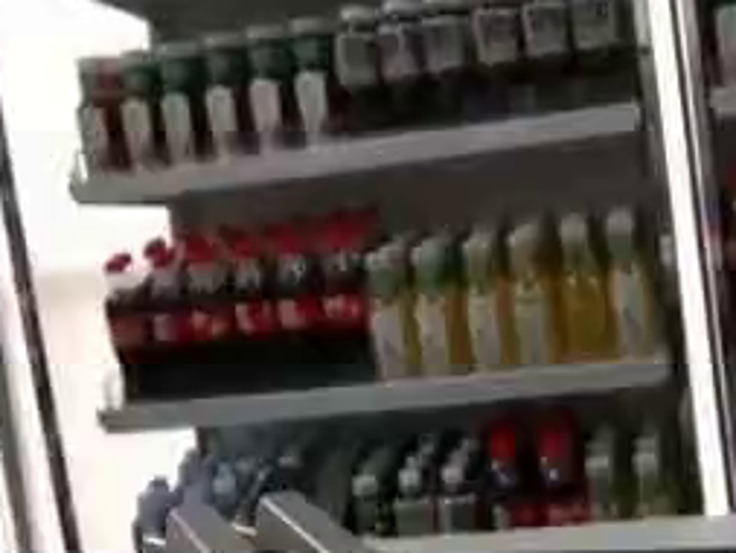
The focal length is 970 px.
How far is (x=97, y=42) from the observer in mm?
2227

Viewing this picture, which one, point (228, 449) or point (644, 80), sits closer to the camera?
point (644, 80)

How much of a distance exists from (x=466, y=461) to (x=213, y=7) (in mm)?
942

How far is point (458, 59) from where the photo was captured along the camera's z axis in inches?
55.51

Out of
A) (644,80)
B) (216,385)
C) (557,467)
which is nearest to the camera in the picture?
(644,80)

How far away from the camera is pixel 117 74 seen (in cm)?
158.8

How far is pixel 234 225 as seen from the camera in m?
1.68

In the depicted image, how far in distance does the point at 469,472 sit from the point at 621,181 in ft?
1.91

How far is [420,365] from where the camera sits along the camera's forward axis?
4.739 feet

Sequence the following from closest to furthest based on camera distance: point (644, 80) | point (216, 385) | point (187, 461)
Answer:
1. point (644, 80)
2. point (216, 385)
3. point (187, 461)

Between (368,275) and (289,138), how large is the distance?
0.24 metres

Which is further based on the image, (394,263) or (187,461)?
(187,461)

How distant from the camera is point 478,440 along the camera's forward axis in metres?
1.55

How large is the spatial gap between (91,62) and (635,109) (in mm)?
854

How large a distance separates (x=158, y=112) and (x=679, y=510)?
1.00 meters

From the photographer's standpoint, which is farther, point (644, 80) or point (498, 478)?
point (498, 478)

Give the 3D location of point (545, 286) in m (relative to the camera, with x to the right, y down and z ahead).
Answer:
(0.256, 0.015, 1.368)

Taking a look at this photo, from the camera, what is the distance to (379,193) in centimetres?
175.4

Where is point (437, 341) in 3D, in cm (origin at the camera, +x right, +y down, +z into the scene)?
(10.6, 9.6, 142.7)

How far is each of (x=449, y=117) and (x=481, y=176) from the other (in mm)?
275

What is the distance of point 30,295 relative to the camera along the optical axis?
4.969ft

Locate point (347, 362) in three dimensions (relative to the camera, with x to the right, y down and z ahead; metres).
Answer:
(-0.027, 0.131, 1.506)

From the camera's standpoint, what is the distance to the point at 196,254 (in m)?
1.58
